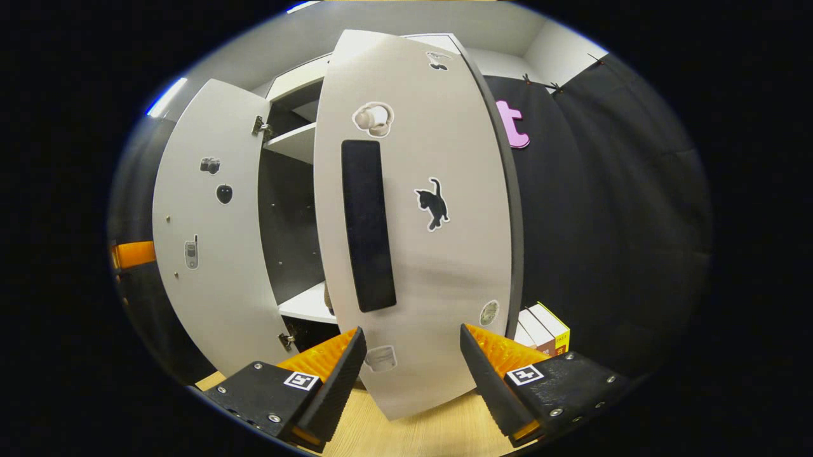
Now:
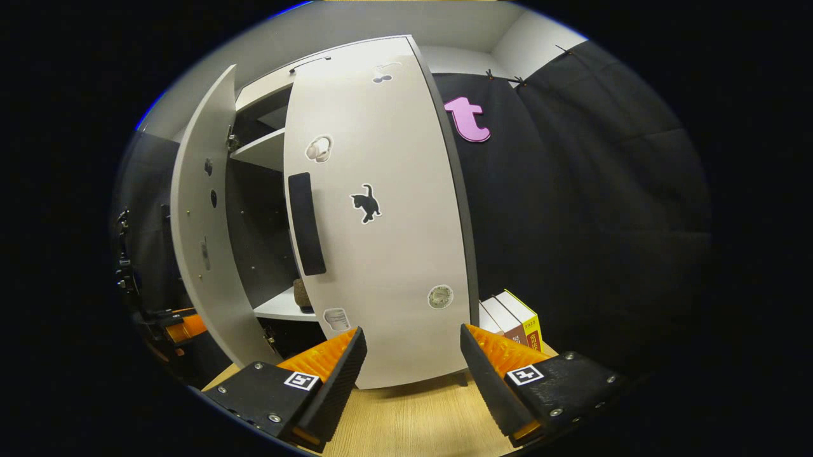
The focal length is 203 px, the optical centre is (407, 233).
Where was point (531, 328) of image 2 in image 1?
[561, 342]
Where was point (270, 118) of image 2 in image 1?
[305, 110]
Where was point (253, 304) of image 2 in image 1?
[278, 301]
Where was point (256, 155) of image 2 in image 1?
[289, 147]
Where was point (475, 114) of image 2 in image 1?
[514, 119]
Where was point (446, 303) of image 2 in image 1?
[492, 318]
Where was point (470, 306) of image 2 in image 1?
[508, 319]
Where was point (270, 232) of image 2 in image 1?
[301, 227]
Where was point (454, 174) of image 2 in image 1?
[510, 181]
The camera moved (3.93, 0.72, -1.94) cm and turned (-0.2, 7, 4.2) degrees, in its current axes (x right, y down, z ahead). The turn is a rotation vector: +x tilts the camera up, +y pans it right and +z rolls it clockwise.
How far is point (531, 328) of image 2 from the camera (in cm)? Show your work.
Match in image 1: (561, 342)
Lens distortion: too large to triangulate
Estimated depth: about 31.3 cm
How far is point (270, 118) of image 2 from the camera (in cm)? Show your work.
Match in image 1: (305, 110)
Lens distortion: too large to triangulate
Estimated depth: about 44.3 cm
